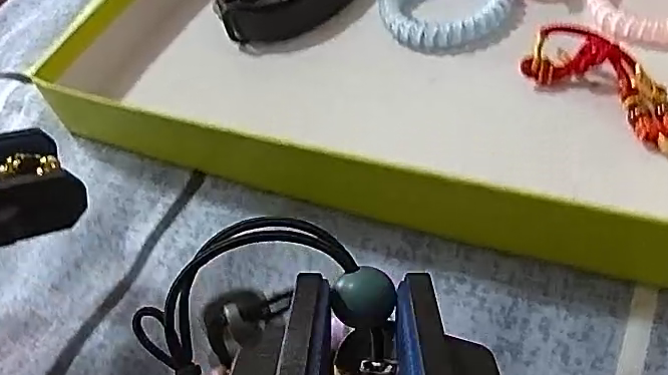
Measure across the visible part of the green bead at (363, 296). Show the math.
True span ≈ 1.2 cm
Endpoints: (363, 267), (363, 329)
Span in the image = 329 - 267 = 62 px
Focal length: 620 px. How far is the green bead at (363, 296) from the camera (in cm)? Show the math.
Depth = focal length · true span / span in the image = 620 · 1.2 / 62 = 12.0 cm
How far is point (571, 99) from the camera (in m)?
0.20
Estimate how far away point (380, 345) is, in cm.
11.4
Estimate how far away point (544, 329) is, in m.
0.15
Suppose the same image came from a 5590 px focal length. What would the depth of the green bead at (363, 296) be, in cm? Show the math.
Depth = focal length · true span / span in the image = 5590 · 1.2 / 62 = 108.2 cm
